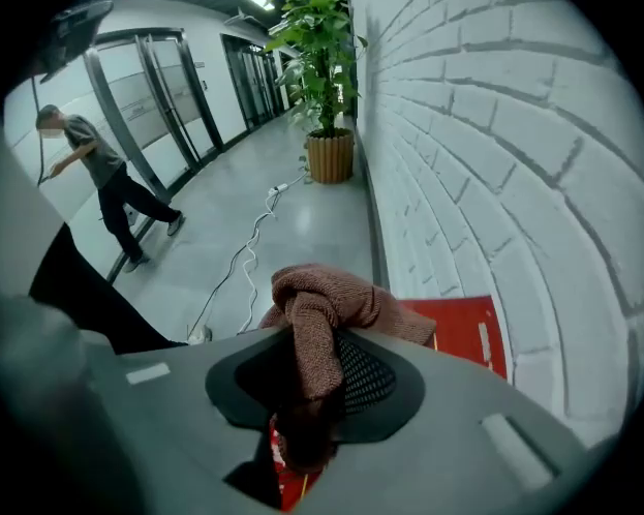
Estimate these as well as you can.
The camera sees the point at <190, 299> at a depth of 28.6 inches.
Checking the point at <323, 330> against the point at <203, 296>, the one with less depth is the point at <323, 330>.
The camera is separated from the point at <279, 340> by 3.3 inches.
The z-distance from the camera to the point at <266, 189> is 49.5 inches.
